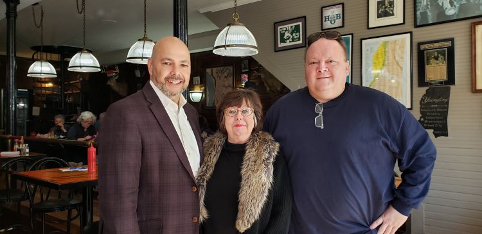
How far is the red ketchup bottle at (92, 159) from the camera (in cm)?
346.3
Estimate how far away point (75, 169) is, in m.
3.63
